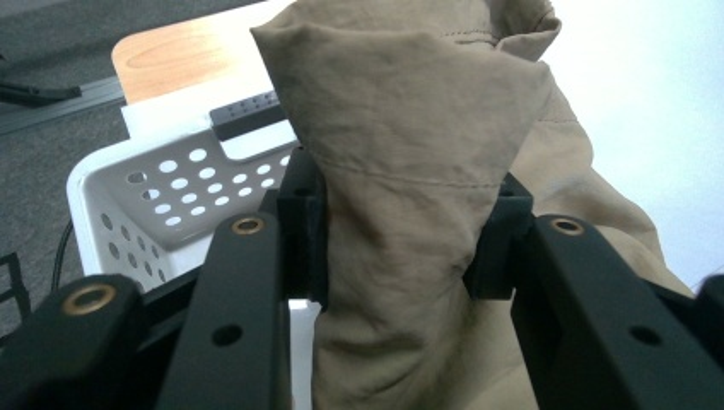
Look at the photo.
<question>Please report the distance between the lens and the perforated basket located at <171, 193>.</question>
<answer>~0.195 meters</answer>
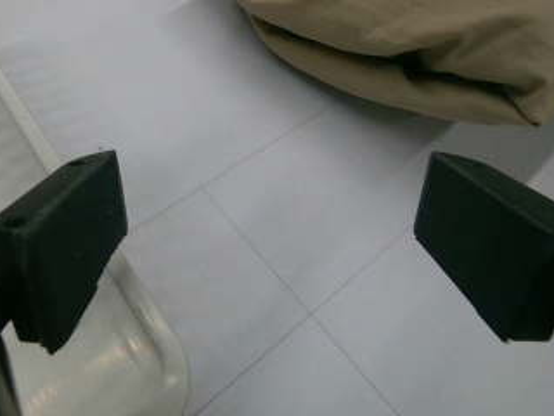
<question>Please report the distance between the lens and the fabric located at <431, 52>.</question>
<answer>~0.184 meters</answer>
